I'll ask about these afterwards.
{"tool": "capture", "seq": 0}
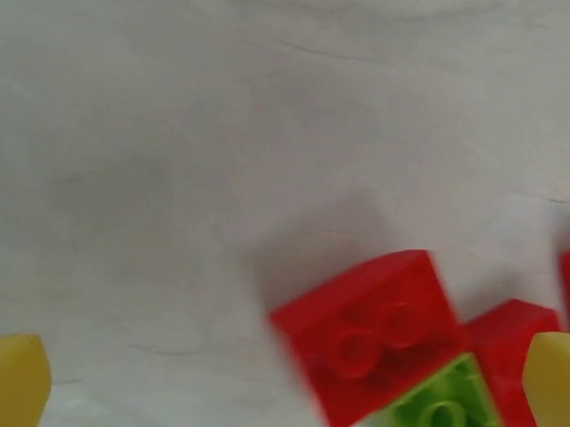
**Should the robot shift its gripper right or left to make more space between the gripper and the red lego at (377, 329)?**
Left

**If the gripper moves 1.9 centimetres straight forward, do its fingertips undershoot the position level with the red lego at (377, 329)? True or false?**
True

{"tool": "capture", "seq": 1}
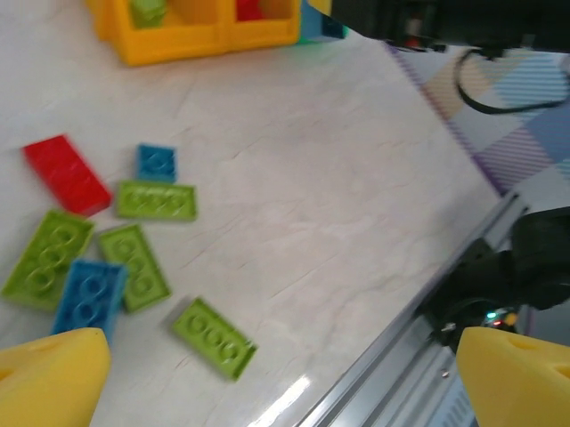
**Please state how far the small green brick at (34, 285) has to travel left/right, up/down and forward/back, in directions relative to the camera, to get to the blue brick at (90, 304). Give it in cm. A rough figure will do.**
3 centimetres right; 1 centimetre down; 0 centimetres forward

